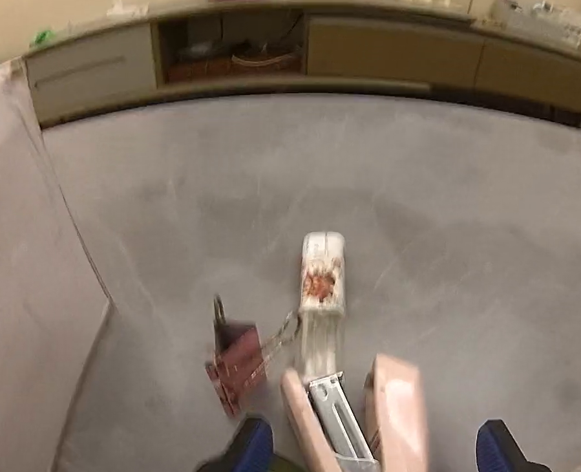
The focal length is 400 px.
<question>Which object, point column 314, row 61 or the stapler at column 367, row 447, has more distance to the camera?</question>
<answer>Point column 314, row 61 is the farther one.</answer>
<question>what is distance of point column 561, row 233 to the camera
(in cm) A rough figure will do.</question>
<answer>Roughly 21cm.</answer>
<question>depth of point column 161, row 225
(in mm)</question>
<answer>The camera is 222mm from point column 161, row 225.</answer>
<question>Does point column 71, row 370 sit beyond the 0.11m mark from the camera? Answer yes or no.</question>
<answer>yes</answer>
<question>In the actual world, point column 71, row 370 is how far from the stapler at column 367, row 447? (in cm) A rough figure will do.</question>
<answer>roughly 12cm</answer>
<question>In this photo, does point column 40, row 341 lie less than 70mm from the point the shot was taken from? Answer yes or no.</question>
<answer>no</answer>
